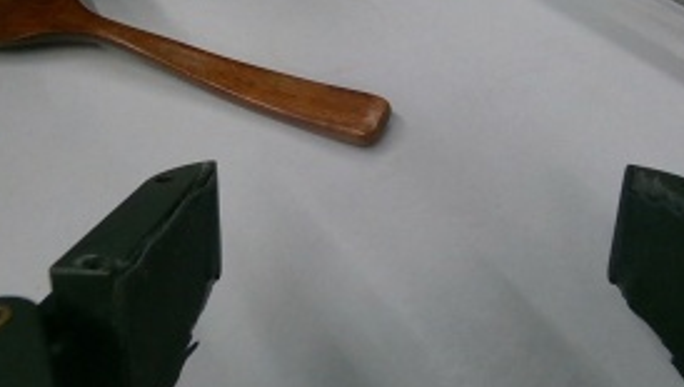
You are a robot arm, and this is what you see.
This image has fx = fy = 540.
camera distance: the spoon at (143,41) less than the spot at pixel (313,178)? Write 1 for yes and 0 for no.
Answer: 0
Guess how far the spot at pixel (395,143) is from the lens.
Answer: Roughly 15 centimetres.
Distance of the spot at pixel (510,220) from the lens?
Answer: Roughly 13 centimetres.
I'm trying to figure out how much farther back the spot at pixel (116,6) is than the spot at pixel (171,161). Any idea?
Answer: Roughly 4 centimetres.
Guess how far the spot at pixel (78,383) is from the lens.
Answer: Roughly 6 centimetres.
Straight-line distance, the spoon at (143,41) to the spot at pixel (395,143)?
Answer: Roughly 9 centimetres.
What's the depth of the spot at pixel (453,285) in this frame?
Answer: Roughly 12 centimetres.
